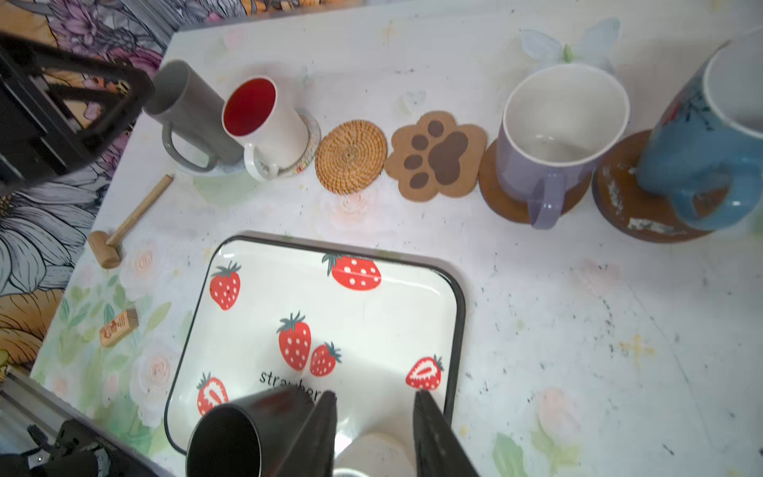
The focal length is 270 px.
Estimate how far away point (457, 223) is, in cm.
31.6
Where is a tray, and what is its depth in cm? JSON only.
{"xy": [377, 313], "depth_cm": 31.5}
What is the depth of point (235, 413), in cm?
25.9
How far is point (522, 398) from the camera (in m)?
0.258
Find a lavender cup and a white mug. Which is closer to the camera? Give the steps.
Lavender cup: at (568, 108), depth ≈ 25.0 cm
White mug: at (271, 150), depth ≈ 35.6 cm
Depths: 25.0 < 35.6
Closer to the camera: lavender cup
